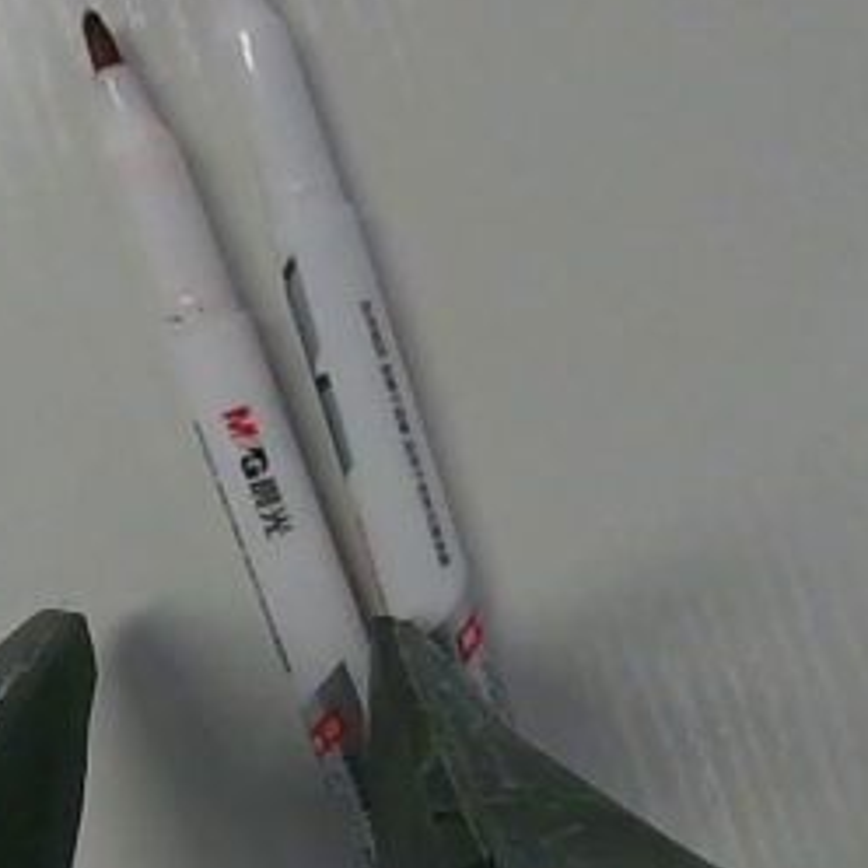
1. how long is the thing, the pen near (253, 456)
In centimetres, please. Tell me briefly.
My estimate is 8.8 cm.
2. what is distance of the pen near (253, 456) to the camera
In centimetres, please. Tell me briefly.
About 15.2 cm.
